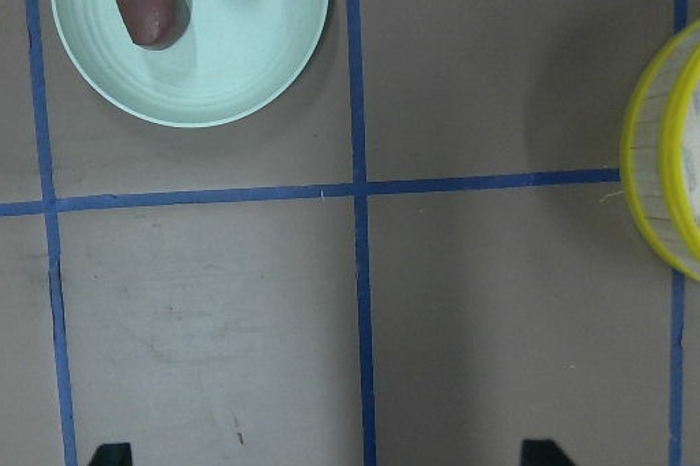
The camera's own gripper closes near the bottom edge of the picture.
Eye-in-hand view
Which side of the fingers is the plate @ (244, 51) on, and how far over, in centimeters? Something like 3.4 centimeters to the left.
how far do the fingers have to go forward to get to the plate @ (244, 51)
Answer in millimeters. Approximately 331 millimeters.
